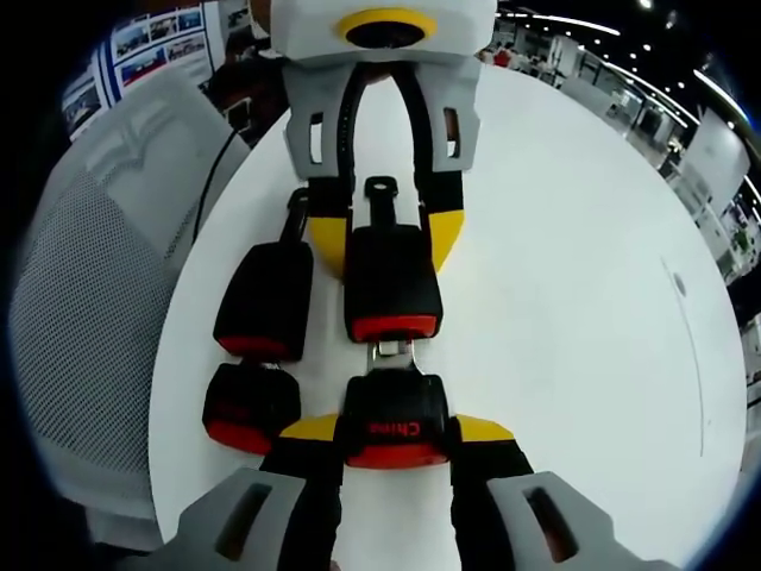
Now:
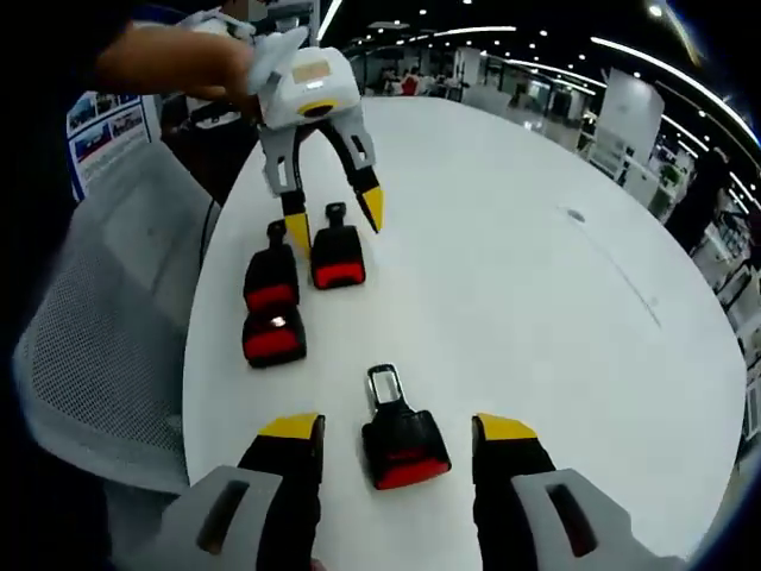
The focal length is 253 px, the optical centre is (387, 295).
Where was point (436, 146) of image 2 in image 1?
[538, 131]
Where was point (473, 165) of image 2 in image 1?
[582, 172]
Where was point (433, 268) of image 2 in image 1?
[522, 341]
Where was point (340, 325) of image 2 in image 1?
hidden
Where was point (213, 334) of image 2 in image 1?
[185, 357]
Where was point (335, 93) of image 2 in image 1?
moved
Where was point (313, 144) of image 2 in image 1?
[385, 91]
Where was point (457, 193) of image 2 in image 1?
[565, 208]
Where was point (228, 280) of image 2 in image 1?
[219, 273]
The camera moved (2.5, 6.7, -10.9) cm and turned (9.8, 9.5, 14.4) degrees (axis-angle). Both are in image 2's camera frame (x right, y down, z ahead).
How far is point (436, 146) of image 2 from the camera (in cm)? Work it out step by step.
Same point in image 1: (538, 131)
Lens distortion: too large to triangulate
Estimated depth ~ 54.2 cm
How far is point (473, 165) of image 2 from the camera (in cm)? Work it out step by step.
Same point in image 1: (582, 172)
Lens distortion: too large to triangulate
Estimated depth ~ 46.9 cm
